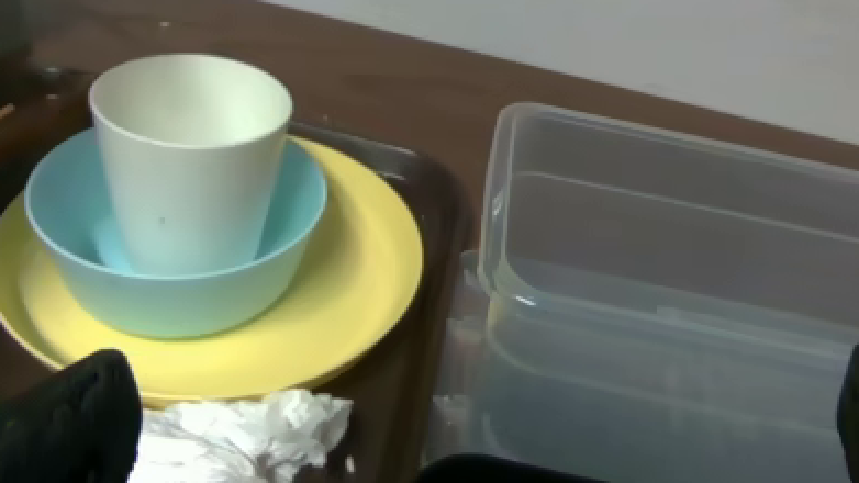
Before grasping the cup, does the gripper need to go left? True or false?
=> true
Side of the light blue bowl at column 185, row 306 with respect to the end effector: left or right?
=> left
is the yellow plate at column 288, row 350 left of the jaws
True or false?
=> true
How far forward must the end effector still travel before its fingertips come level with the cup (metres)? Number only.
=> 0.212
